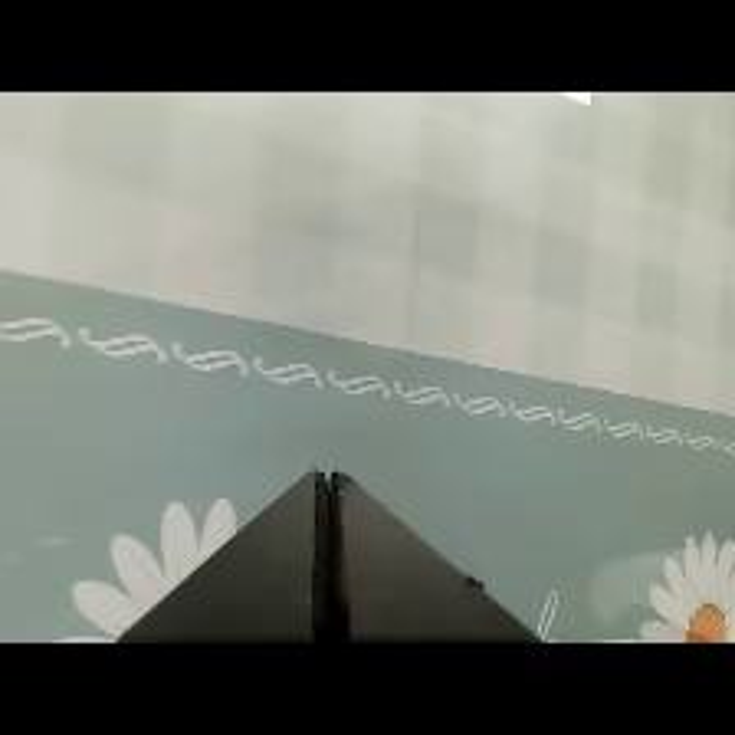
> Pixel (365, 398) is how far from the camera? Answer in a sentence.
It's roughly 34.1 centimetres from the lens.
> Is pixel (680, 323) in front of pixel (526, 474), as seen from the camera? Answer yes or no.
No
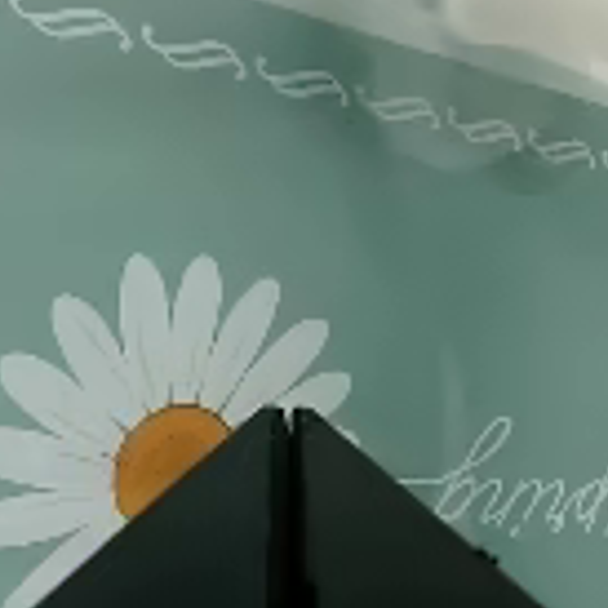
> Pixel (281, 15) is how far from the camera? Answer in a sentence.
It's roughly 29.6 centimetres from the lens.
